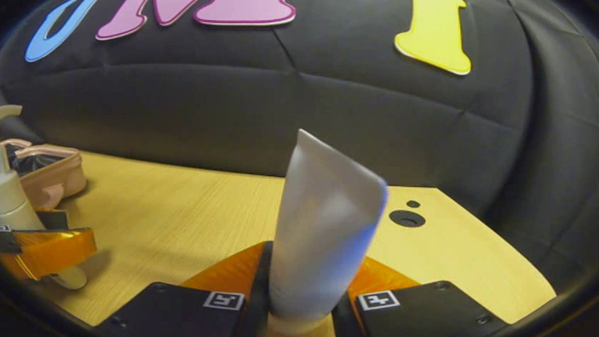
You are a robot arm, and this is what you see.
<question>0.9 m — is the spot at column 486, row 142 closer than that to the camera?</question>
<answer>Yes.</answer>
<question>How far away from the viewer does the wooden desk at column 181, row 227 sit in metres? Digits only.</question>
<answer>0.236</answer>
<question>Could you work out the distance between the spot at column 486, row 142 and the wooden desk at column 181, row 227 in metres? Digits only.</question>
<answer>0.572</answer>
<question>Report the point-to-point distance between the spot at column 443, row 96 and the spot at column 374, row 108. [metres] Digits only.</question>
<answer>0.136</answer>
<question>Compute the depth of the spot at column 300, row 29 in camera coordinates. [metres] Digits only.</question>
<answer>0.264</answer>
